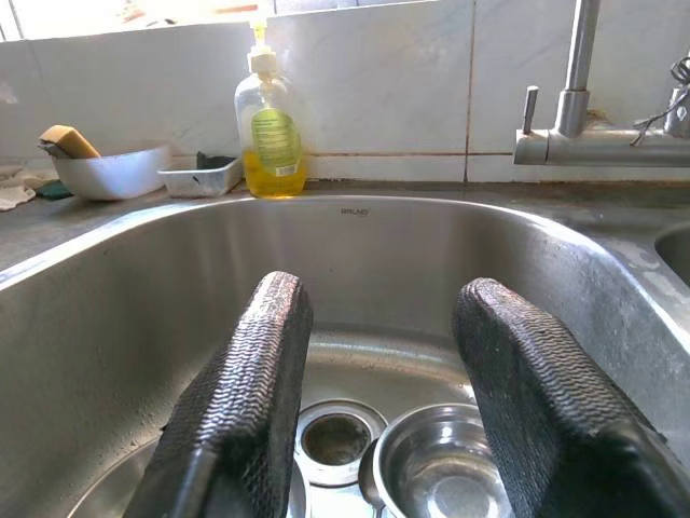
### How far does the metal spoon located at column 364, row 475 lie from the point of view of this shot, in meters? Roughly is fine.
0.38 meters.

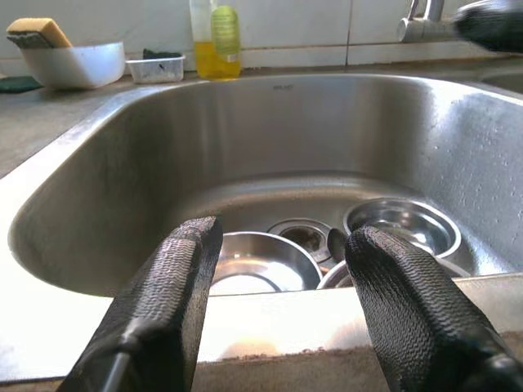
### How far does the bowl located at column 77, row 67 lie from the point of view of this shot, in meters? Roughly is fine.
0.43 meters.

